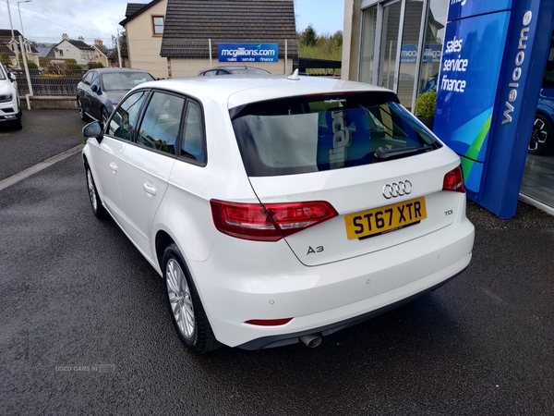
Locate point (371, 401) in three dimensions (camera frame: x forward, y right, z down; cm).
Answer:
(238, 52, 106)

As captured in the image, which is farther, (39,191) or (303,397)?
(39,191)

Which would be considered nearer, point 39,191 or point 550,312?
point 550,312

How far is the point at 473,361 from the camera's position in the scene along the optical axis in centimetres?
268

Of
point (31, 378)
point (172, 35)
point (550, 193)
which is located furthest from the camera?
point (172, 35)

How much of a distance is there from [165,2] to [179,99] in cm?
3214

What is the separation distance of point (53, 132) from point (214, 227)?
37.1ft

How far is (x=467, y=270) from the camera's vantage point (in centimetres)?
386

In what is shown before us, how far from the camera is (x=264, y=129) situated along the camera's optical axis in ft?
7.62

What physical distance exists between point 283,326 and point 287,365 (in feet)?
2.16

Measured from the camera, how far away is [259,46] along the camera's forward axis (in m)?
23.7

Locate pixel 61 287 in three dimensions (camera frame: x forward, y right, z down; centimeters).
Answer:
(366, -182, 67)

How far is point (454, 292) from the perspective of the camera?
3.47 metres

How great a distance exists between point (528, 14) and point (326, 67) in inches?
1128

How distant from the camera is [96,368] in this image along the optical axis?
8.79 ft

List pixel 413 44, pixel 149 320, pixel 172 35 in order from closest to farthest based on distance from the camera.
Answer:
pixel 149 320, pixel 413 44, pixel 172 35

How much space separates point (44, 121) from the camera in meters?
13.7

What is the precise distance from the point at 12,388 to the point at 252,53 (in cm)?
2314

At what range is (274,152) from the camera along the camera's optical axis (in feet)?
7.37

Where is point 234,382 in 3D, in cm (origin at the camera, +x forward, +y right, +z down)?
(255, -25, 102)

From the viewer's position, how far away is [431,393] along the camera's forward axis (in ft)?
7.98

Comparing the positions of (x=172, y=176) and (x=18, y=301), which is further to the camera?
(x=18, y=301)

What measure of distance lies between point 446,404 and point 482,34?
4190 mm
